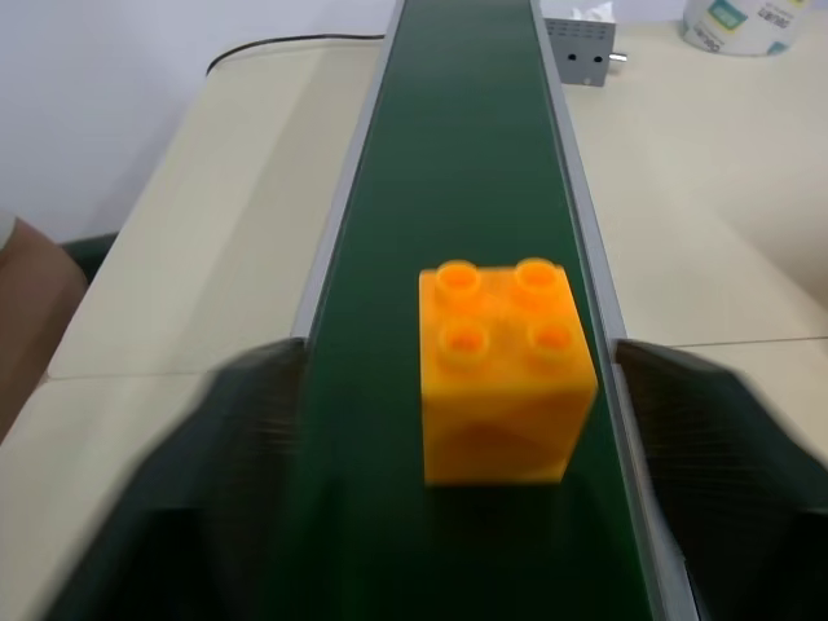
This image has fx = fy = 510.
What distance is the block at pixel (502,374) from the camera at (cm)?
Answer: ~8.6 cm.
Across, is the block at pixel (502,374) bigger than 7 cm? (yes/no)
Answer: No.
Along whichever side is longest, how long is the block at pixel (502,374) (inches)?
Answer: ~1.7 in.
